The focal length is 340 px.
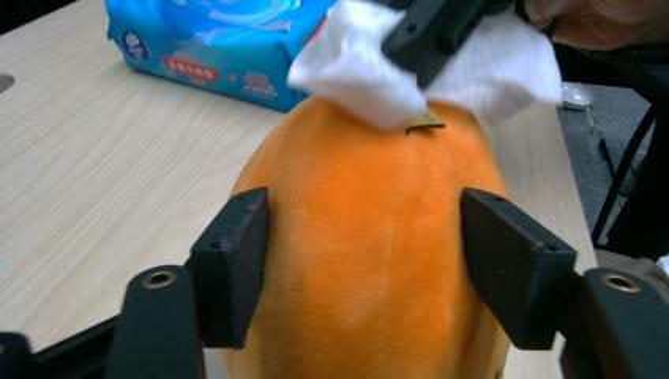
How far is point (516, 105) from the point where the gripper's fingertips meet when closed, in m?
0.064

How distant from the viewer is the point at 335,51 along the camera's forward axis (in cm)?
9.3

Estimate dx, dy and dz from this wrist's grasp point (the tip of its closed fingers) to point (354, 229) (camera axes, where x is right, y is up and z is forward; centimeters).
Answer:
(-0.5, -0.2, -3.0)

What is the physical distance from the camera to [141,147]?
0.263m

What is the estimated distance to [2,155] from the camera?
25.6cm

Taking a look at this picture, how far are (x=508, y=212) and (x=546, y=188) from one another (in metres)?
0.189

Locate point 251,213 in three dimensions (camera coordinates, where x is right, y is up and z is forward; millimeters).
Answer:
(-19, -6, 81)

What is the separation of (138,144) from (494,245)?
0.884ft

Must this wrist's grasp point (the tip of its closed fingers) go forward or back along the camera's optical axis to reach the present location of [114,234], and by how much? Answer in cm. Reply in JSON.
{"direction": "forward", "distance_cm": 9.6}

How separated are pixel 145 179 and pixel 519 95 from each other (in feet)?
0.765

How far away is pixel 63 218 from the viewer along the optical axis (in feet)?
0.713

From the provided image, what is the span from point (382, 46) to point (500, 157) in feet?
0.652

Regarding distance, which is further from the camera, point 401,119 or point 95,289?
point 95,289

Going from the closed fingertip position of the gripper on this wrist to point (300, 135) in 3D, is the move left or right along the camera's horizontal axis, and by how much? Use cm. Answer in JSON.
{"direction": "left", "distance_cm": 1.9}

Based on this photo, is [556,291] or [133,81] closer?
[556,291]

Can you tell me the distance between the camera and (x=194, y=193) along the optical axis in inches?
9.10

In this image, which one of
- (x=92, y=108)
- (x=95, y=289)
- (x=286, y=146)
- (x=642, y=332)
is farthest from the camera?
(x=92, y=108)

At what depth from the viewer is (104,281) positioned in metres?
0.188

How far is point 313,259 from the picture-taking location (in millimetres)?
83

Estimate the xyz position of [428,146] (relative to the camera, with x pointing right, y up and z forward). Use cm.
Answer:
(2.5, 1.2, 9.2)

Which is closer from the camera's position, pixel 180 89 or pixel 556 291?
pixel 556 291

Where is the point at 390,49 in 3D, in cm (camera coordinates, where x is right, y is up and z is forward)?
(1.5, 3.8, 9.3)

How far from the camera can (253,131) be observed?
0.275 meters

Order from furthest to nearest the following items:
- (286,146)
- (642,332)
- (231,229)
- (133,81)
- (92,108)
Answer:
(133,81), (92,108), (286,146), (231,229), (642,332)

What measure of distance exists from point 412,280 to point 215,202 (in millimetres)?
176

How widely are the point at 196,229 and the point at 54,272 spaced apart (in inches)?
3.10

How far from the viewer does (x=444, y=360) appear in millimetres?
77
